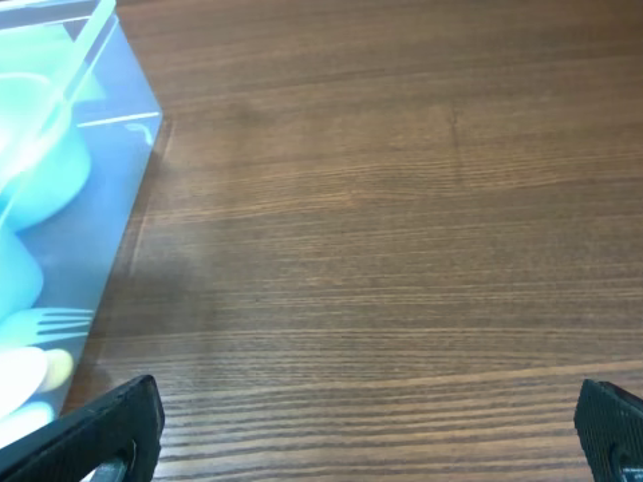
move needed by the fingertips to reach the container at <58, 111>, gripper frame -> Left by 6.9 in; up by 1.5 in; forward by 6.6 in
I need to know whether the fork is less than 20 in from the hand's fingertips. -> Yep
